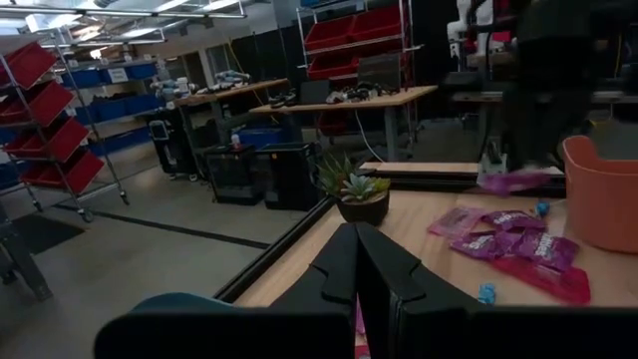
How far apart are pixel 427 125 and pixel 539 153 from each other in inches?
153.49

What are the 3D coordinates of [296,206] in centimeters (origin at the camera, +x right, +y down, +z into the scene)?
(-20.6, 20.8, 273.2)

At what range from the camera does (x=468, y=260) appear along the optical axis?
46.4 centimetres

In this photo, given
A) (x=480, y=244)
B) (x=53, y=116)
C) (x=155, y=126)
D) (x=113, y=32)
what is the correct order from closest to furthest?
(x=480, y=244), (x=53, y=116), (x=155, y=126), (x=113, y=32)

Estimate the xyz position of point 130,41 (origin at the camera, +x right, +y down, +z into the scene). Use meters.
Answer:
(-2.958, -2.183, 4.950)

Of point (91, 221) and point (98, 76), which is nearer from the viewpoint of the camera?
point (91, 221)

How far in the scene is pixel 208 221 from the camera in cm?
280.4

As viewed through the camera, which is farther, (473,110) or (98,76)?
(98,76)

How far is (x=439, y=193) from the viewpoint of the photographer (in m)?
0.679

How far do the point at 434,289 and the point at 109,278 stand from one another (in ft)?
8.758

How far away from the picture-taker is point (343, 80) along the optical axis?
3.488 meters

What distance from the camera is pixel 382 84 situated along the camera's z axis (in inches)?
121.30

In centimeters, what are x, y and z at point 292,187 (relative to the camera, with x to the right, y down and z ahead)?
(-23.4, 4.7, 267.1)

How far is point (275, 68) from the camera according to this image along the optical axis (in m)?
4.327

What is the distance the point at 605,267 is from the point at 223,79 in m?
3.975

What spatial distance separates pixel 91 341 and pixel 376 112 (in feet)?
9.065

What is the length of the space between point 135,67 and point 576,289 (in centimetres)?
532.1

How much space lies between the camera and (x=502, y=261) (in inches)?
17.36

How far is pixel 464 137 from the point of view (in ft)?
11.752

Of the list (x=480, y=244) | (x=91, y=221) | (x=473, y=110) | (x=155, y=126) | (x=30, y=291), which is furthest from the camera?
(x=155, y=126)

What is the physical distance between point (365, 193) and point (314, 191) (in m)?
2.111

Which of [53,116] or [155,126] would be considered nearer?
[53,116]

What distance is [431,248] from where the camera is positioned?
0.508 meters
